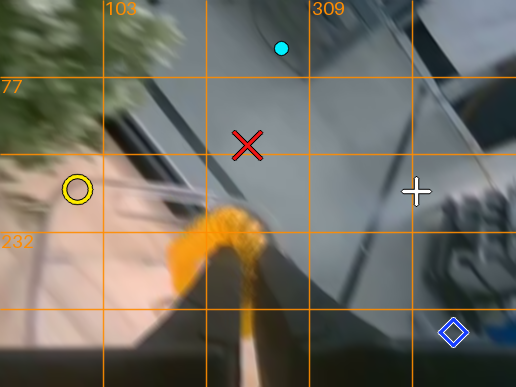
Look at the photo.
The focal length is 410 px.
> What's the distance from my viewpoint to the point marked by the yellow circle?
~0.30 m
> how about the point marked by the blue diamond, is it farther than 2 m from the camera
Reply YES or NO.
YES
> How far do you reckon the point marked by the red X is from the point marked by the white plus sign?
~1.73 m
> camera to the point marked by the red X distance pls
~1.90 m
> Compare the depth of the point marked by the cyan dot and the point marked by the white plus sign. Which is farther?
The point marked by the white plus sign
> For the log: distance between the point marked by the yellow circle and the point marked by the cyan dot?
~2.34 m
